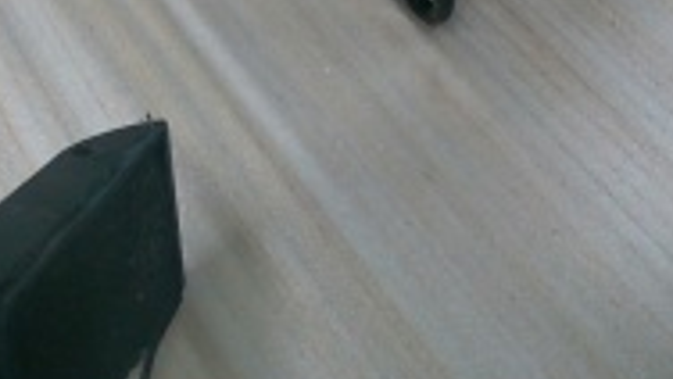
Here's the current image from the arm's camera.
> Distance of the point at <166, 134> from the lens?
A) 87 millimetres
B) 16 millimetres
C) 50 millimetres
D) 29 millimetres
A)
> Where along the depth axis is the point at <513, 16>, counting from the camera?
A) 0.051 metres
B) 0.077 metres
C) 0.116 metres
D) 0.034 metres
C)
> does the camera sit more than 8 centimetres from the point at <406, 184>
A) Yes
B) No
A)
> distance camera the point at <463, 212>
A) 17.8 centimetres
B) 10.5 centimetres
B)
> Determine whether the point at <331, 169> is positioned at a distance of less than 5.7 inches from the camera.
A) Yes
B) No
A)
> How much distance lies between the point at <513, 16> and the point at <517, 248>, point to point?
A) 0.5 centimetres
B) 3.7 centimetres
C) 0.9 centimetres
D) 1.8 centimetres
B)
